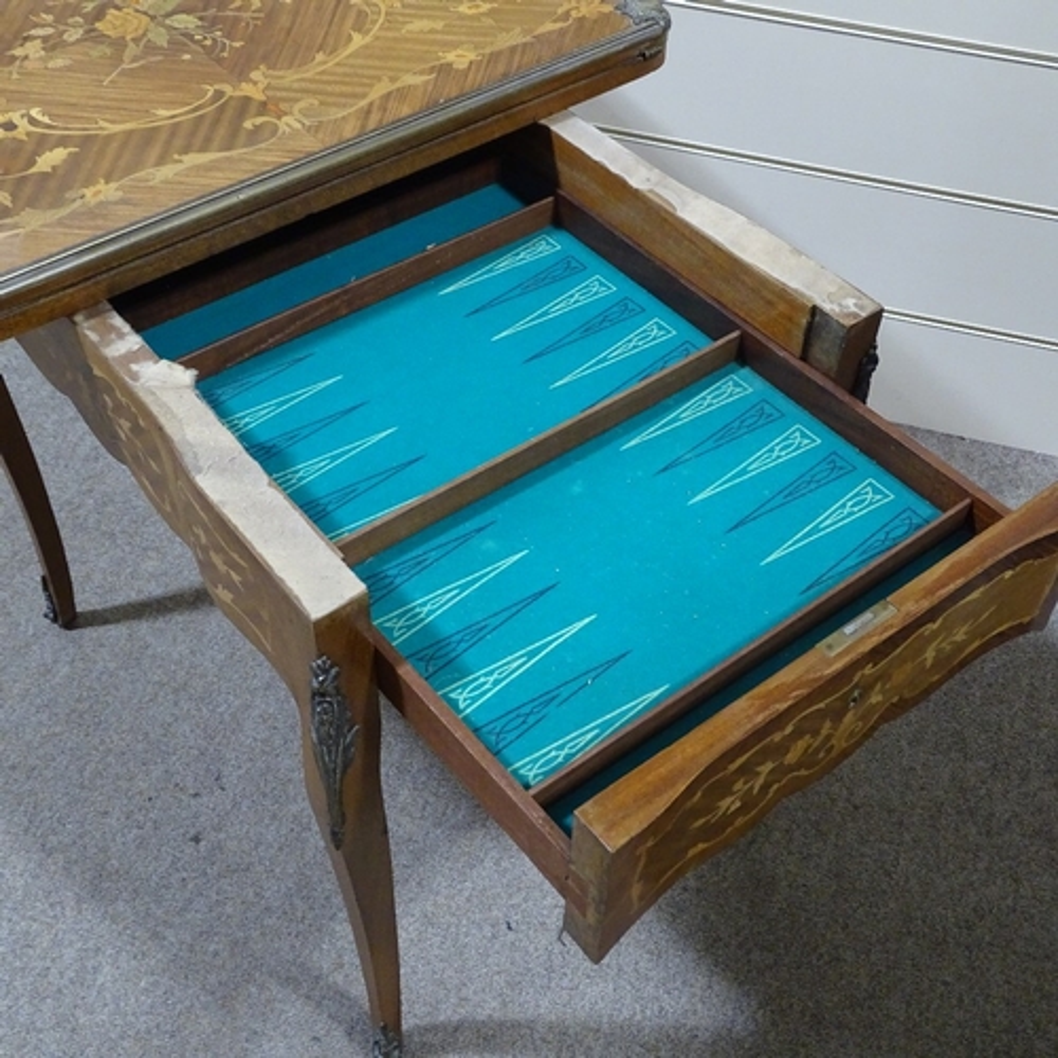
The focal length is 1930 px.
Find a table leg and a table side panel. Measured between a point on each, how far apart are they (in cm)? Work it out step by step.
Table leg: at (356, 824), depth ~ 169.4 cm
Table side panel: at (202, 487), depth ~ 155.7 cm
Gap across the image ~ 31.4 cm
Depth gap = 169.4 - 155.7 = 13.7 cm
Straight-line distance = sqrt(gap across the image**2 + depth gap**2) = sqrt(31.4**2 + 13.7**2) = 34.3 cm
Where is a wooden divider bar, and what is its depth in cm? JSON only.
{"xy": [750, 654], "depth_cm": 159.0}
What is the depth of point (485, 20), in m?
1.93
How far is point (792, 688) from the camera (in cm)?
146.6
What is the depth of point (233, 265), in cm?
189.8
